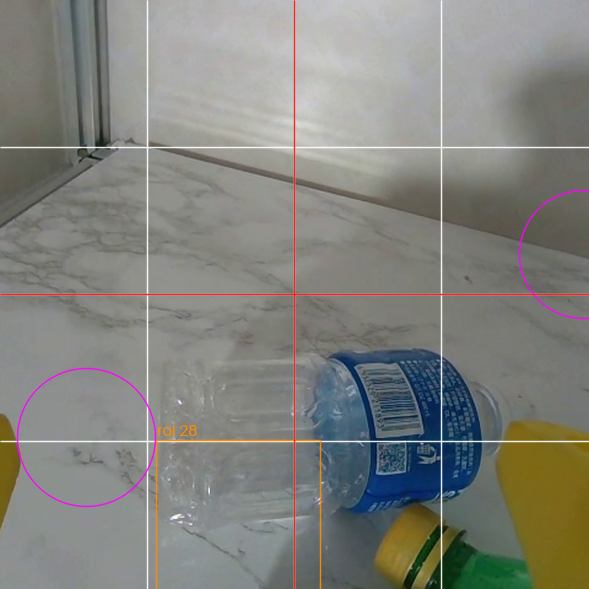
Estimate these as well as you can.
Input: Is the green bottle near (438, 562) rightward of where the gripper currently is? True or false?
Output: True
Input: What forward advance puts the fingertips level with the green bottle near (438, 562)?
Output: Roughly 2.6 centimeters.
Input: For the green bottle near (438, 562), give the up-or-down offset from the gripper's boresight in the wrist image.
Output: Should be 8.4 centimeters down.
